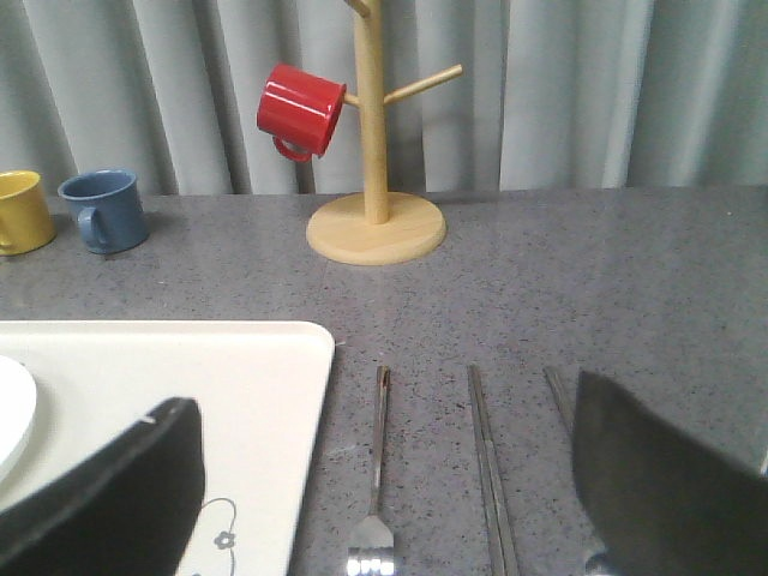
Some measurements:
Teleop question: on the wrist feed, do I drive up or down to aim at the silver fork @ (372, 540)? down
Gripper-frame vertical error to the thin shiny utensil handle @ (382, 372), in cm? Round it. 15 down
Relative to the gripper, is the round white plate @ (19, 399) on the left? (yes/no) Yes.
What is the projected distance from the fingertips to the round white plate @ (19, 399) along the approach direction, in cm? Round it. 26
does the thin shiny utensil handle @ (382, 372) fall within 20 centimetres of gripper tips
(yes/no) No.
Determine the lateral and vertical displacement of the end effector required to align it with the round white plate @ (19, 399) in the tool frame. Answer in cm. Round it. 26 left and 16 down
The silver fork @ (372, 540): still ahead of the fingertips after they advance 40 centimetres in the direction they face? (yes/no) No.
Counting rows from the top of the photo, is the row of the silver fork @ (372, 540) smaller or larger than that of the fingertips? Larger.
